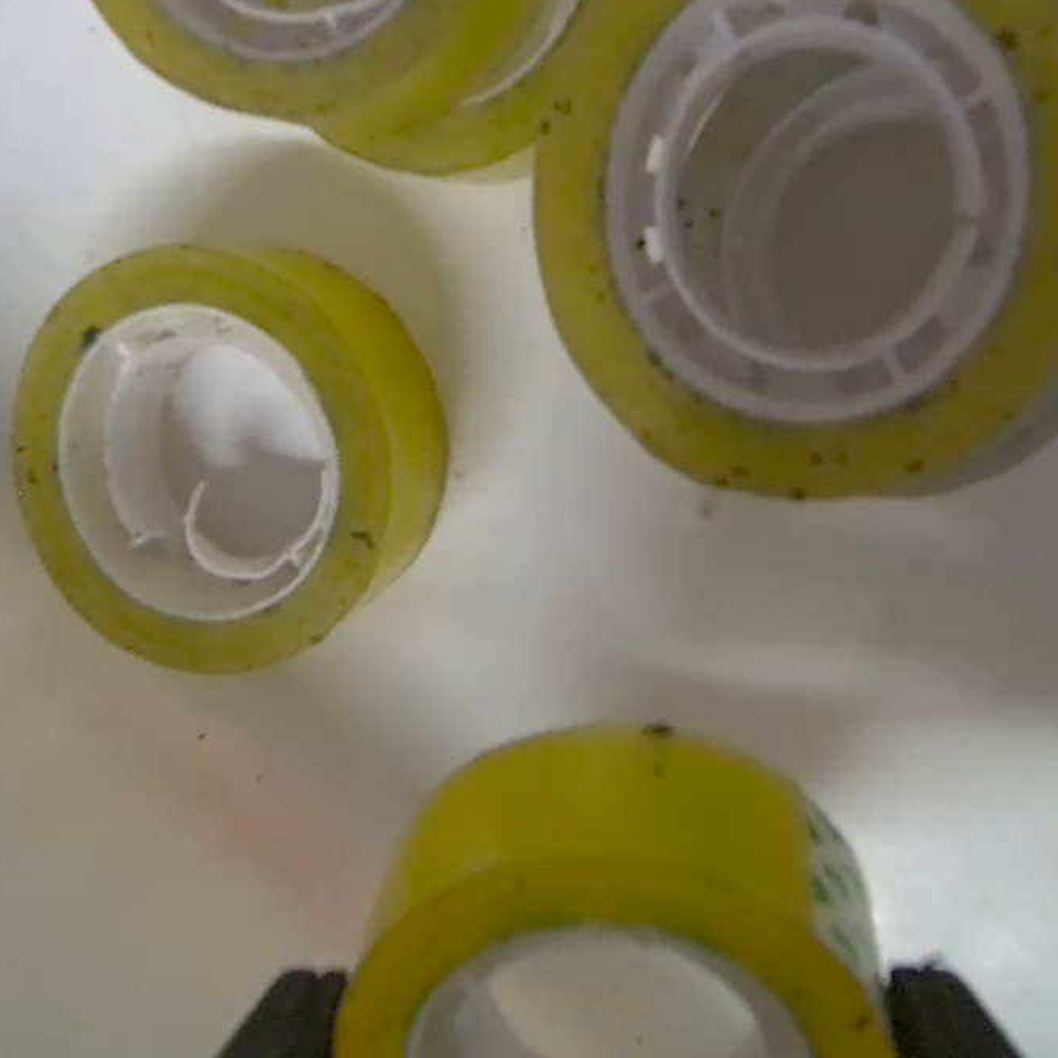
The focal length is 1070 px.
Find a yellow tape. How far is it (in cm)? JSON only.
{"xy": [291, 294], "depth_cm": 12.1}
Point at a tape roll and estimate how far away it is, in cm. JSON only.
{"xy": [216, 559], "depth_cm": 13.4}
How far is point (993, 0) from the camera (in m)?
0.085
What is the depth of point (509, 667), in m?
0.141
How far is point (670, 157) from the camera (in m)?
0.095
